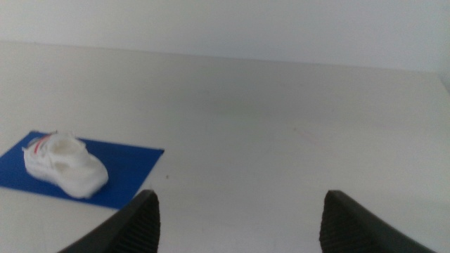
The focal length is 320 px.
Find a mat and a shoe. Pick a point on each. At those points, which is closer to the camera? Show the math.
Mat: at (130, 169), depth ≈ 37.6 cm
Shoe: at (65, 166), depth ≈ 32.9 cm
Comparison: 32.9 < 37.6
Closer: shoe
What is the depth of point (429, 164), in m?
0.360
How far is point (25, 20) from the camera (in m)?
0.708
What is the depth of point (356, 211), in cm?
9.6
